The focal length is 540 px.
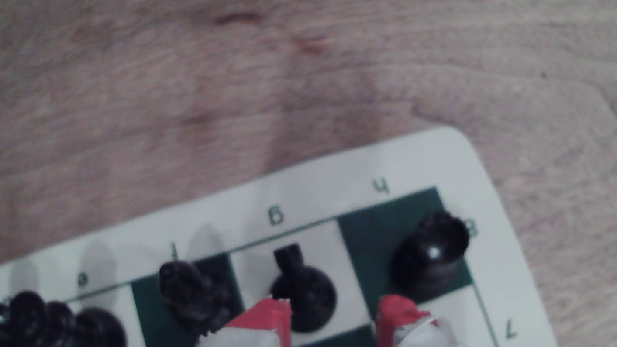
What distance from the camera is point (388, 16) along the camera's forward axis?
0.722 ft

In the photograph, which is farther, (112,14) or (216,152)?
(112,14)

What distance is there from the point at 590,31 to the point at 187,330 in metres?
0.22

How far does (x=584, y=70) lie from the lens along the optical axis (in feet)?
0.68

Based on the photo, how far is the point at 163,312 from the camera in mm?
172

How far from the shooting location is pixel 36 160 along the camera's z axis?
200 millimetres

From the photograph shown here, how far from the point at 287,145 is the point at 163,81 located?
0.06 meters

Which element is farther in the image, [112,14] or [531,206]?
[112,14]

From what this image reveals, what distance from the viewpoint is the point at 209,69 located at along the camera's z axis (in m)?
0.21

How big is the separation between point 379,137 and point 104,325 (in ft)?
0.39

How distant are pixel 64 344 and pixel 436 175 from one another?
0.452 feet

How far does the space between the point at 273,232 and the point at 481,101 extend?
0.10 metres

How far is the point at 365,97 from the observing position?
8.03 inches

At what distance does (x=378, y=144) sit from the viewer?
19.5 cm

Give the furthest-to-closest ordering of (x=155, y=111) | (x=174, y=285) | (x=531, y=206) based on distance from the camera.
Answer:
(x=155, y=111) → (x=531, y=206) → (x=174, y=285)

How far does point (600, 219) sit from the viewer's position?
0.18 m

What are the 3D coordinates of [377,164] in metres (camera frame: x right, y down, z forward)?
(0.024, -0.003, 0.192)

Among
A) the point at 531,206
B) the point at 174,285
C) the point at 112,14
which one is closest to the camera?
the point at 174,285

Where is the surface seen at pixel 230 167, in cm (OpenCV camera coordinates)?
(-2.8, -0.2, 19.4)

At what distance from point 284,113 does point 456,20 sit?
8.7 cm

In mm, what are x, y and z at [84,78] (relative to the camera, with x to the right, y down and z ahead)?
(-99, -43, 215)

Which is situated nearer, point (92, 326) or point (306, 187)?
point (92, 326)

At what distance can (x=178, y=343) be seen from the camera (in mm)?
168
